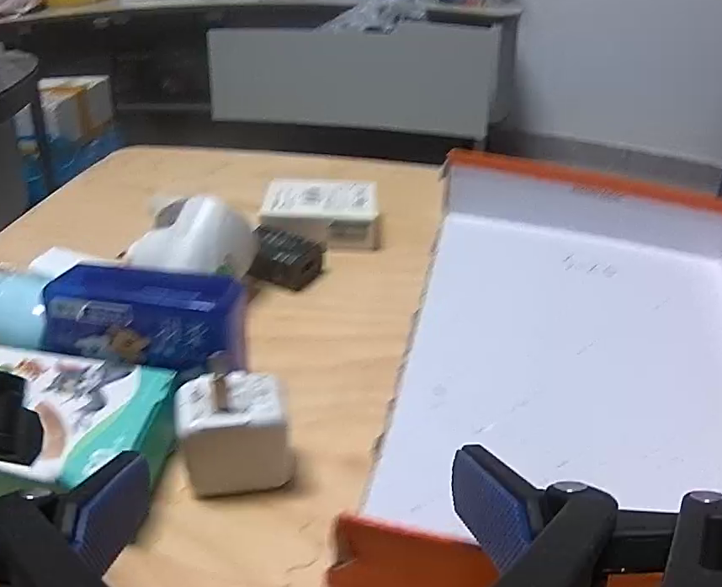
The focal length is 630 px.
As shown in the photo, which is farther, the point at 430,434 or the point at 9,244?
the point at 9,244

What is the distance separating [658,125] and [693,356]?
1.572 metres

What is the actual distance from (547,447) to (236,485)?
135mm

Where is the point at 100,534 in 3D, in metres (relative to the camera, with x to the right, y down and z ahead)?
(-0.043, 0.040, 0.093)

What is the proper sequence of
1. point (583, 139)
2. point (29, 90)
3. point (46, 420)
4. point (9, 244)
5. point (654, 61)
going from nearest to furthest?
point (46, 420) < point (9, 244) < point (29, 90) < point (654, 61) < point (583, 139)

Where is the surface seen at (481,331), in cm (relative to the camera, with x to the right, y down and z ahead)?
(6.6, 2.0, 33.8)

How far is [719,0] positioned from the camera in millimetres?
1392

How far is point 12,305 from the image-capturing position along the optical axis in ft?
0.880

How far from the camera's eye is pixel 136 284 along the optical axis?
0.257 meters

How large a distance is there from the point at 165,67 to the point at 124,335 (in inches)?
55.03

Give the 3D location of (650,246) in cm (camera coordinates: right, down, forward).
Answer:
(21.6, -3.6, 43.3)

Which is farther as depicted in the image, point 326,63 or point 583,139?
point 583,139

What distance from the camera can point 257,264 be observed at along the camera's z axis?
0.370 metres

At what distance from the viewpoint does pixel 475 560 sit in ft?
0.561

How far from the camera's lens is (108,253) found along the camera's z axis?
1.309 feet

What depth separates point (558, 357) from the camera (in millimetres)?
322

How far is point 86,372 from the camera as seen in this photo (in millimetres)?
247

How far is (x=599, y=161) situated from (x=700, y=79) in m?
0.402

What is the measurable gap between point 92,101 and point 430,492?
138.1 cm

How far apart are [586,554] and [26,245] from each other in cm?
43.4

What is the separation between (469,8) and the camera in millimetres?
1276

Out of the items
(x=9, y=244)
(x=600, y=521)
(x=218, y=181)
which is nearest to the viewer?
(x=600, y=521)

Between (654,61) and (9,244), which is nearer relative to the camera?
(9,244)
